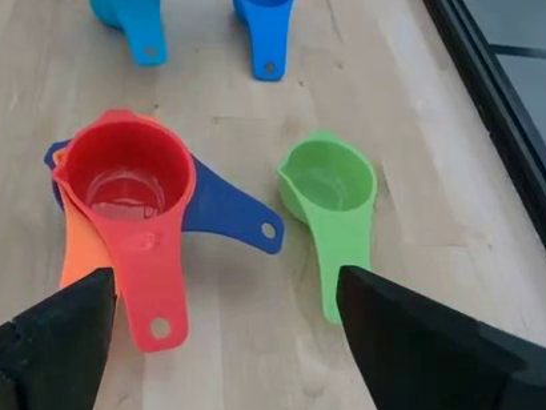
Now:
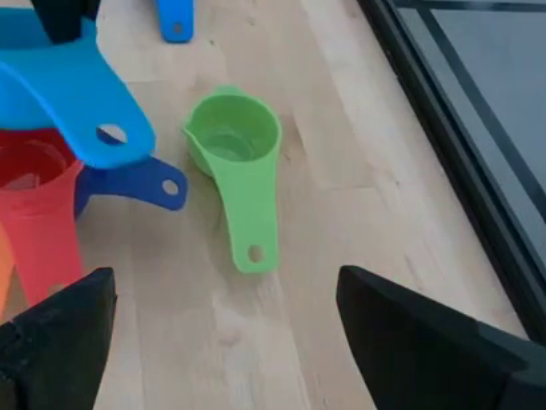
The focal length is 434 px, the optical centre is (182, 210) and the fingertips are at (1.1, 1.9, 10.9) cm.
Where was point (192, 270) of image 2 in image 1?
[279, 315]
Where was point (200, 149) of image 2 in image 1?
[296, 194]
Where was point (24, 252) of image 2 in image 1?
[132, 285]
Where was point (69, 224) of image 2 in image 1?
[178, 262]
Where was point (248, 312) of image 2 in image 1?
[332, 363]
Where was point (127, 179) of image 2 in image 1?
[228, 218]
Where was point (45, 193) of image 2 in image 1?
[158, 229]
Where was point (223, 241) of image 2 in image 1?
[312, 288]
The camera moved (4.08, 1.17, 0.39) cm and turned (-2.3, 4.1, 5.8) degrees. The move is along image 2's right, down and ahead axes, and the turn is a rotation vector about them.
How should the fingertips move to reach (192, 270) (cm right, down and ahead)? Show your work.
Match in image 1: (279, 315)
Lens distortion: small
Corrected for the turn = (279, 315) rotated by (2.3, -4.1, -5.8) degrees = (255, 287)
Parallax in x = 255 − 192 = 63 px
Pixels from centre = 255 − 182 = 73 px
Depth = (focal length × move right − pixels from centre × move ahead) / parallax = (434 × 4.08 − 73 × 0.39) / 63 = (1770.72 − 28.47) / 63 = 1742.25 / 63 = 27.7 cm
Right of the camera = (x − centre x) × depth / focal length = (192 − 182) × 27.7 / 434 = 0.6 cm
Down from the camera = (y − centre y) × depth / focal length = (270 − 210) × 27.7 / 434 = 3.8 cm
From the fingertips = (right, down, depth) − fingertips = (0.6, 3.8, 27.7) − (1.1, 1.9, 10.9) = (-0.5, 1.9, 16.8) cm
Would closing now pinch that exact spot? no
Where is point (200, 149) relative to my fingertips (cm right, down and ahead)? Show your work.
Match in image 1: (296, 194)
Lens distortion: small
Corrected for the turn = (296, 194) rotated by (2.3, -4.1, -5.8) degrees = (261, 167)
Parallax in x = 261 − 200 = 61 px
Pixels from centre = 261 − 182 = 79 px
Depth = (focal length × move right − pixels from centre × move ahead) / parallax = (434 × 4.08 − 79 × 0.39) / 61 = (1770.72 − 30.81) / 61 = 1739.91 / 61 = 28.5 cm
Right of the camera = (x − centre x) × depth / focal length = (200 − 182) × 28.5 / 434 = 1.2 cm
Down from the camera = (y − centre y) × depth / focal length = (149 − 210) × 28.5 / 434 = -4.0 cm
From the fingertips = (right, down, depth) − fingertips = (1.2, -4.0, 28.5) − (1.1, 1.9, 10.9) = (0.1, -5.9, 17.6) cm
Would closing now pinch that exact spot? no
